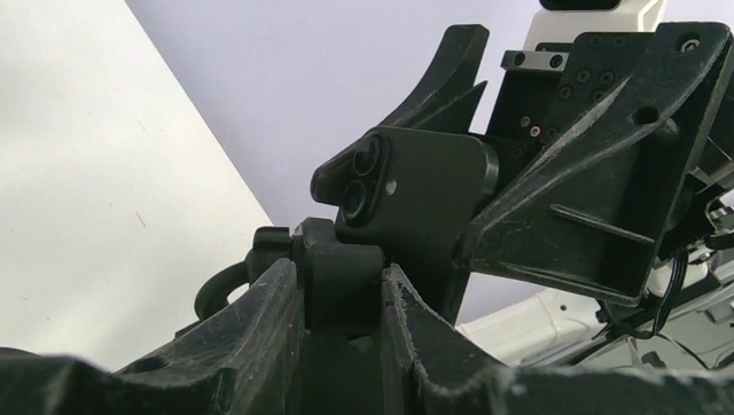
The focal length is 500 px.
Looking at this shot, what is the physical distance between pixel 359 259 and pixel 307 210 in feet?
2.192

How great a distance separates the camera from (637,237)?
17.2 centimetres

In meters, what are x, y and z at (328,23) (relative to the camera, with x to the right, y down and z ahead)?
(-0.057, -0.272, 0.737)

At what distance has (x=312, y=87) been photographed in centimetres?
75.8

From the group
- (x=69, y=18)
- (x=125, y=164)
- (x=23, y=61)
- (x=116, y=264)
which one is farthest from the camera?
(x=69, y=18)

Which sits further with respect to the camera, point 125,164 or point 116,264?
point 125,164

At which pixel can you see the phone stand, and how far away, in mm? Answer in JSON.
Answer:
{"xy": [336, 272], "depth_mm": 140}

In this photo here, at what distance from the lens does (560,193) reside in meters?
0.157

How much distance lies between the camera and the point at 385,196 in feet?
0.593

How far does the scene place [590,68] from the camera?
0.680 feet

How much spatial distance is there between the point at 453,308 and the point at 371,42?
0.649 m

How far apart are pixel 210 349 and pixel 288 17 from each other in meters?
0.726

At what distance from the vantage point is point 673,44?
0.170 meters

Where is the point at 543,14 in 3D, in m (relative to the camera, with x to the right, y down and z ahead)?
(0.085, -0.093, 0.242)

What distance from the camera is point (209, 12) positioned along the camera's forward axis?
28.92 inches

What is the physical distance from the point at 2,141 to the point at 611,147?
39.1 centimetres

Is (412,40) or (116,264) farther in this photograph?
(412,40)

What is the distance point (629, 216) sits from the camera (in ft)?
0.581
